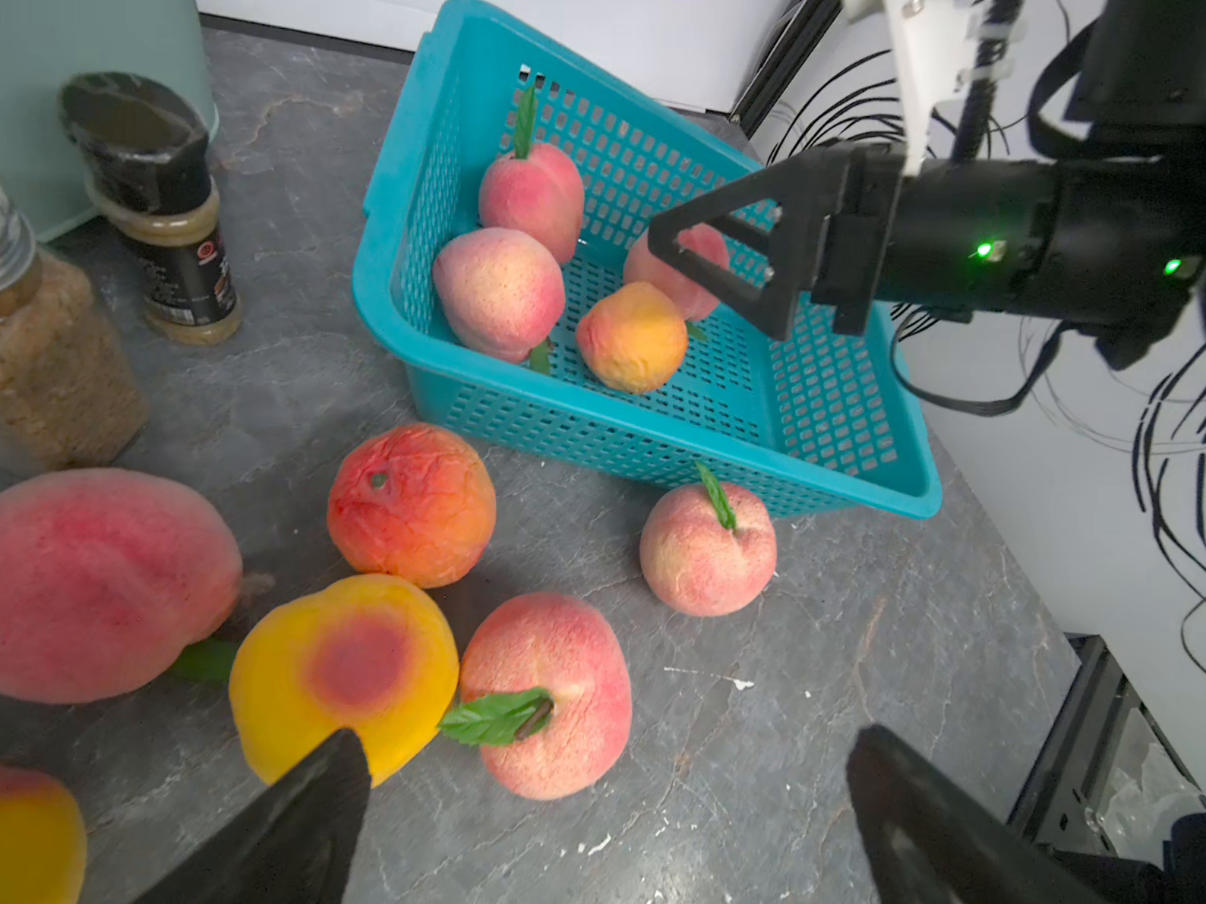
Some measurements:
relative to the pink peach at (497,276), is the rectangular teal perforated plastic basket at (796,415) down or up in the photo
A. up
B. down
B. down
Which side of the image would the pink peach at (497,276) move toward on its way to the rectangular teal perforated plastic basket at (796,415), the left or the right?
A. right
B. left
A. right
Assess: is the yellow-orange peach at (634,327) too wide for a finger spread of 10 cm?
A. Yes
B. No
B. No
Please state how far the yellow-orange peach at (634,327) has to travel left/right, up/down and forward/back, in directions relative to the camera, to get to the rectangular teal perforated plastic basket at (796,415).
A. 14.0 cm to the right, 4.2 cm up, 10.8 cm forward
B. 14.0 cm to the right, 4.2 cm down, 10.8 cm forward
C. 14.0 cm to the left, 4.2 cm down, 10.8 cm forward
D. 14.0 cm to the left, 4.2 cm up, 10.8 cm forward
B. 14.0 cm to the right, 4.2 cm down, 10.8 cm forward
